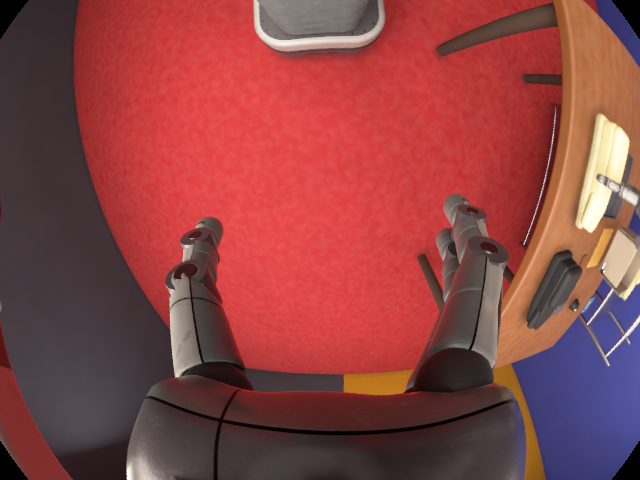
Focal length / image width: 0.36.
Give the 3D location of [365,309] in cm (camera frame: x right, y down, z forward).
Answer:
(34.1, 52.1, 162.9)

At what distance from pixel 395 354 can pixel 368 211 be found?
1611 millimetres

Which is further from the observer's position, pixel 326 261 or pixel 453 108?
pixel 326 261

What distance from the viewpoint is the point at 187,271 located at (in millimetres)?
80

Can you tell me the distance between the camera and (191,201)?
1219 millimetres

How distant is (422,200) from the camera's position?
45.04 inches

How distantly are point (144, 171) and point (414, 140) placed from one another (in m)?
1.595

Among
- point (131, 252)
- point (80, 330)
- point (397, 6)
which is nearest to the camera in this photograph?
point (397, 6)

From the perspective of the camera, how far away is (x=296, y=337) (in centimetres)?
188.3

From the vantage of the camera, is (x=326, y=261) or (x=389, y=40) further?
(x=326, y=261)

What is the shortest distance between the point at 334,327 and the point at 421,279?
79.9cm

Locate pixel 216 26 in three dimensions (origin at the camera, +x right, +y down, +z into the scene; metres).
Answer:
(-0.509, -1.049, 0.680)

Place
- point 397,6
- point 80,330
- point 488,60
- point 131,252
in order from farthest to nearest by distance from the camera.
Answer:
1. point 131,252
2. point 80,330
3. point 488,60
4. point 397,6

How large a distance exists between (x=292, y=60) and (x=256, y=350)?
2389 mm

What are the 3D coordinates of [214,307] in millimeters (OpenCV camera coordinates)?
(-36, 23, 69)

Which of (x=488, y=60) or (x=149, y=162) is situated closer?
(x=488, y=60)

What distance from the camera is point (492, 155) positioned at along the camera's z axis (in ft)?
3.131

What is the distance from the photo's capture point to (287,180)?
3.718 ft

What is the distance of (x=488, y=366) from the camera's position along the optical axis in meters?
0.033

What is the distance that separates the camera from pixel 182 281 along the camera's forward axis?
75 millimetres

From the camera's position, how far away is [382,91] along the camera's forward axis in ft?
2.834

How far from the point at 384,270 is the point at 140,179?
173.1 cm

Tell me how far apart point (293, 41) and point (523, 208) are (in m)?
1.629
